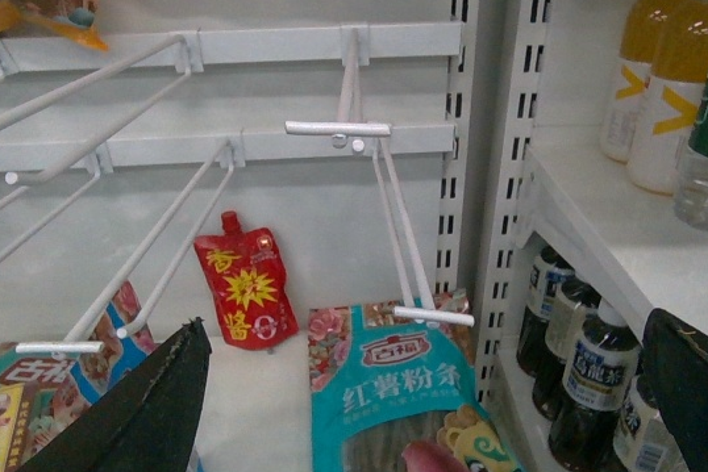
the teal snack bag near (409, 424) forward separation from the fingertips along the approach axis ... 26 cm
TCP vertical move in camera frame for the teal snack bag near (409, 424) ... down
